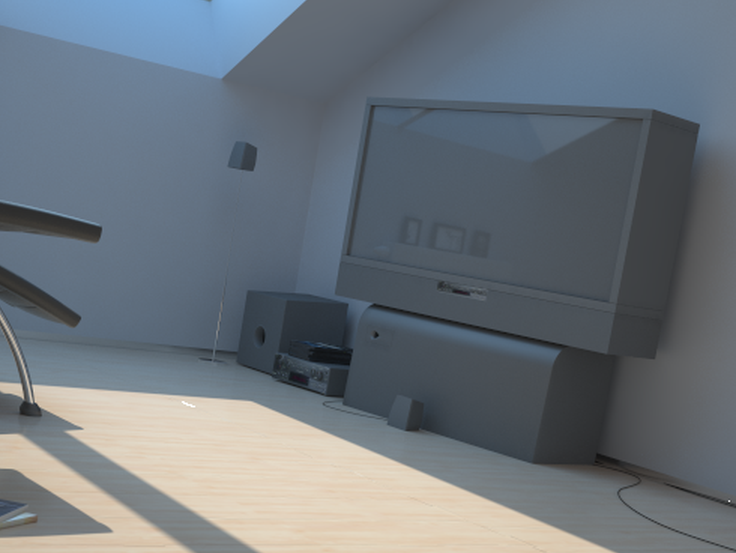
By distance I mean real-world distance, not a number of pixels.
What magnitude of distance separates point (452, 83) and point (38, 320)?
2.43 m

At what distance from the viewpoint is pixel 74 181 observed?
22.6 ft

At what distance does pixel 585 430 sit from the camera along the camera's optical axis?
553 cm

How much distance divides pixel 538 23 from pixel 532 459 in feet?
7.11

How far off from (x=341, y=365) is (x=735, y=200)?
221 centimetres

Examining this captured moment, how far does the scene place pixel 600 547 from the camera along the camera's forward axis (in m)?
3.84

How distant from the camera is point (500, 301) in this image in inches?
221

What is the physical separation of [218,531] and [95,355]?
11.4 feet

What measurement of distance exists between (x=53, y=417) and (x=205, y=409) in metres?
0.89

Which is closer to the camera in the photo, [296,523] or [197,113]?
[296,523]

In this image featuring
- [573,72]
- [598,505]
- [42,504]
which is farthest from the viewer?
[573,72]

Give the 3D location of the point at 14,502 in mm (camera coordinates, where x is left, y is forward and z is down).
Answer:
(828, 3089, 529)

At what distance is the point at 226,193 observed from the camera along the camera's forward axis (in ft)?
24.3

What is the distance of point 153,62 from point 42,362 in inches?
74.4

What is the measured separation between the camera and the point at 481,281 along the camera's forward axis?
5721 millimetres

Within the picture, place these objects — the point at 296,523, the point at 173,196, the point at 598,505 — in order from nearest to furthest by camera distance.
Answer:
the point at 296,523 < the point at 598,505 < the point at 173,196

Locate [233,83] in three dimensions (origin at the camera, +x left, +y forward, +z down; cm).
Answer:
(73, 735, -104)

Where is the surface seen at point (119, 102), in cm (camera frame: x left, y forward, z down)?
(128, 697, -89)

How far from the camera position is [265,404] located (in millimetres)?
5780

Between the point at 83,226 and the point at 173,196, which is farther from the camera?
the point at 173,196

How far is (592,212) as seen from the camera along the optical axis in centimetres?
533

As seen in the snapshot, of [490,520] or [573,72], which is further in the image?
[573,72]

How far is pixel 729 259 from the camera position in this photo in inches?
208
